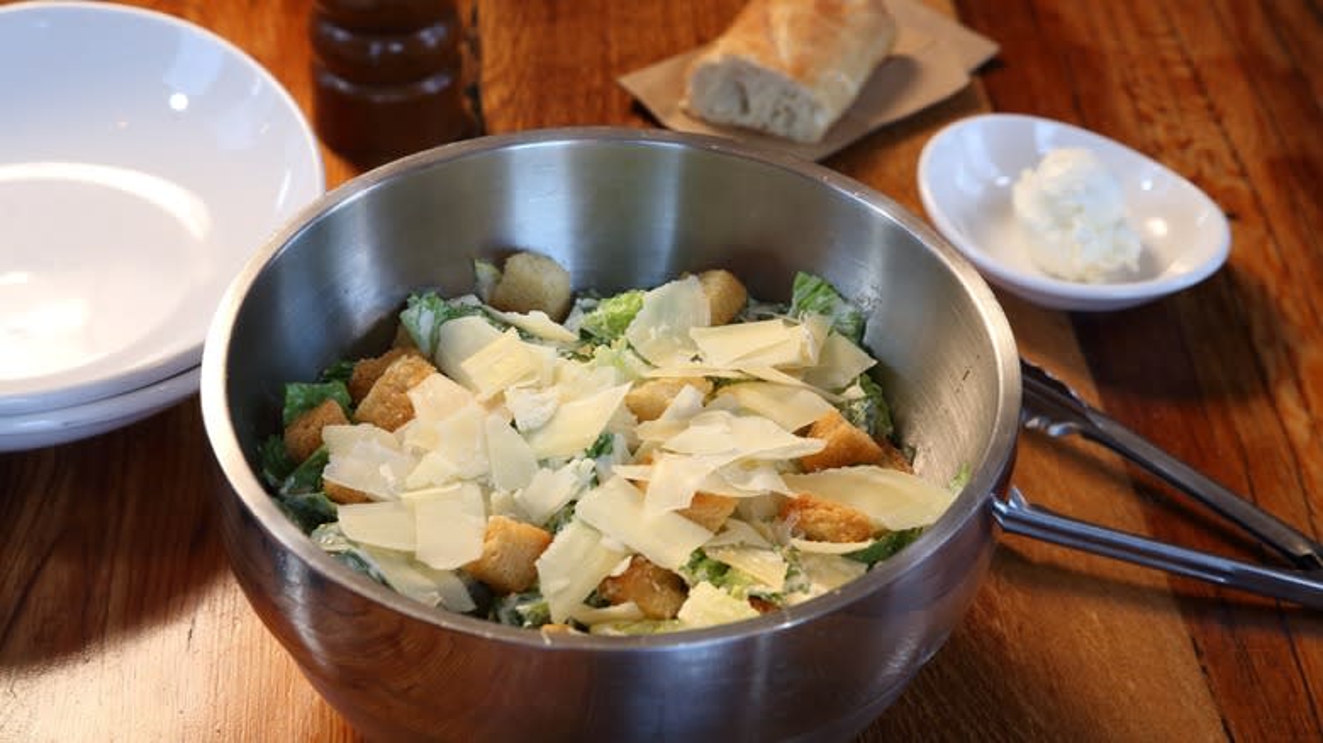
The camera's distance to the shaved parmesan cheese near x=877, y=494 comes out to 621 mm.
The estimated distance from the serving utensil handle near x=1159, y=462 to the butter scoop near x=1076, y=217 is 125 mm.
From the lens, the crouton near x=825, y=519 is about 615 mm away.
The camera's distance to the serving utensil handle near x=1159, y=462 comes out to 737 mm.
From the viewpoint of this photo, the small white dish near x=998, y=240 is 871 mm away.
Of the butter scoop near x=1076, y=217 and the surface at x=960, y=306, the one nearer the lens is the surface at x=960, y=306.
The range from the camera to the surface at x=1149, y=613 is 699 mm.
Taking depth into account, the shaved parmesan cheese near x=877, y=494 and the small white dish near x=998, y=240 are 273 mm apart.
